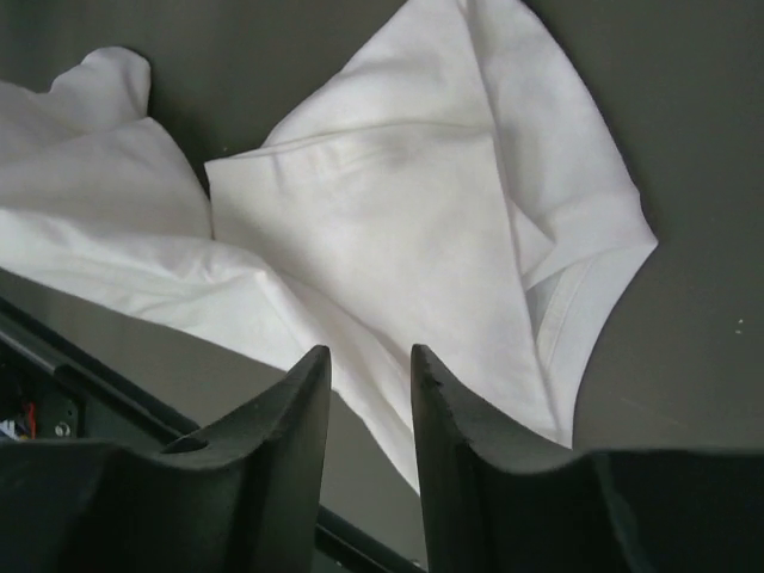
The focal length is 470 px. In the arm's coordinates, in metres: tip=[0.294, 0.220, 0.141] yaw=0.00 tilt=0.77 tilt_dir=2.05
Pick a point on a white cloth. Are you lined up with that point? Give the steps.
White cloth: pixel (444, 202)
Going straight down, the gripper lands at: (458, 288)
Gap right in the image ~ -0.007 m
Gap up in the image ~ 0.046 m
Image right, in the arm's axes = (cos(yaw), sin(yaw)) = (cos(0.00), sin(0.00)) = (1.000, 0.000)
Image up, in the arm's axes = (-sin(yaw), cos(yaw)) = (0.000, 1.000)
Move = gap right * image right + gap up * image up = -0.007 * (1.000, 0.000) + 0.046 * (0.000, 1.000) = (-0.007, 0.046) m
Goal = tip + move = (0.294, 0.220) + (-0.007, 0.046) = (0.287, 0.266) m
Distance to move = sqrt((-0.007)**2 + 0.046**2) = 0.047 m
Lined up (within 0.02 m)? 0.047 >= 0.02, so no
